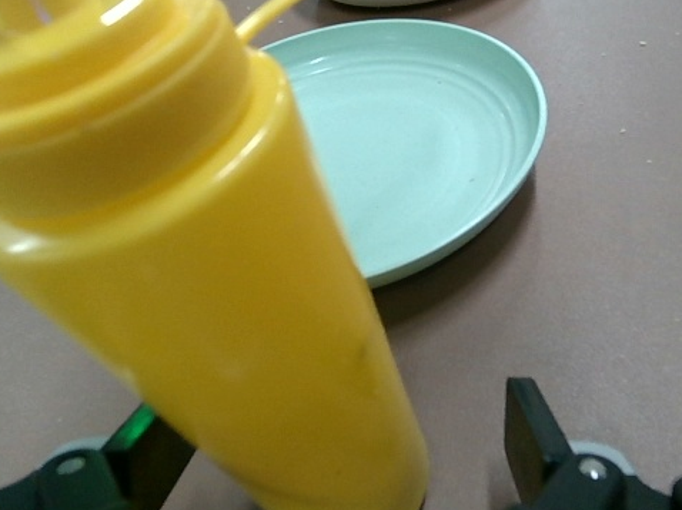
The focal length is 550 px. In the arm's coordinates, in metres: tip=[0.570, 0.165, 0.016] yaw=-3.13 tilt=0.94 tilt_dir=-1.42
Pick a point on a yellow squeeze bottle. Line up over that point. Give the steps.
Yellow squeeze bottle: at (124, 146)
Where the gripper would land: (356, 391)
Gap right in the image ≈ 0.006 m, ignoring height (the point only appears left of the landing spot because of the viewpoint)
Gap up in the image ≈ -0.033 m, ignoring height (the point only appears above the landing spot because of the viewpoint)
Image right, in the arm's axes = (cos(yaw), sin(yaw)) = (cos(-3.13), sin(-3.13)) = (-1.000, -0.012)
Image up, in the arm's axes = (-sin(yaw), cos(yaw)) = (0.012, -1.000)
Move = gap right × image right + gap up × image up = 0.006 × (-1.000, -0.012) + (-0.033) × (0.012, -1.000) = (-0.006, 0.033) m
Goal = tip + move = (0.570, 0.165) + (-0.006, 0.033) = (0.564, 0.198) m
Length of the move = √((-0.006)² + 0.033²) = 0.034 m
Lined up to begin with (within 0.02 m)? 0.034 ≥ 0.02, so no
